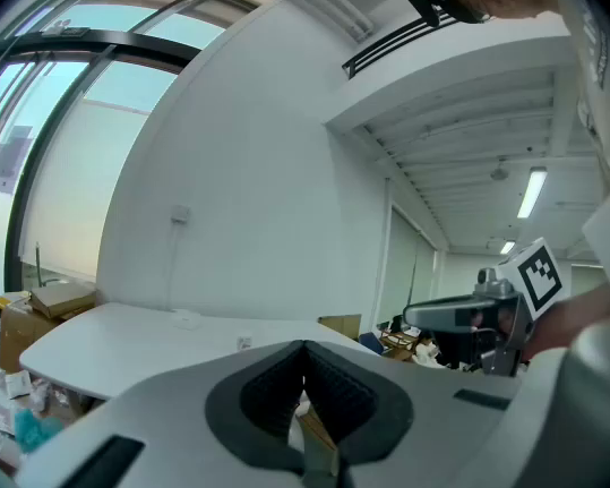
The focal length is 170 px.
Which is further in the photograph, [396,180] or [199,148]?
[396,180]

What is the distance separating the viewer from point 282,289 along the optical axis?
1098 millimetres

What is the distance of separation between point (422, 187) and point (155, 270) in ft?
10.498

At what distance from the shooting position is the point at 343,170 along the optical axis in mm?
1515

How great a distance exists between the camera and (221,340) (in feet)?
1.805

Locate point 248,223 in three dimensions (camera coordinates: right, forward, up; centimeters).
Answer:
(-33.4, 98.4, 12.4)

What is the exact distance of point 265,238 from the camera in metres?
1.045

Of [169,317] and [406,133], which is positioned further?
[406,133]

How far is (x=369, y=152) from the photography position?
5.596 feet

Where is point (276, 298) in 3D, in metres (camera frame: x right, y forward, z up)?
(-0.186, 1.070, -0.355)

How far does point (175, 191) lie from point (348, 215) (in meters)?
1.309

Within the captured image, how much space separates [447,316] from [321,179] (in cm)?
134.1

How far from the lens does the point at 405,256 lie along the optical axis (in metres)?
2.768

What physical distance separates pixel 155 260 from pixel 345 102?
180.0 cm

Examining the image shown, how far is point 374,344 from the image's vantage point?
1.467 m

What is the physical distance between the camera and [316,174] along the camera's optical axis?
1.312 m

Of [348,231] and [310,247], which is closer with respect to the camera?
[310,247]

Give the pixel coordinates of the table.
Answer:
(113, 349)
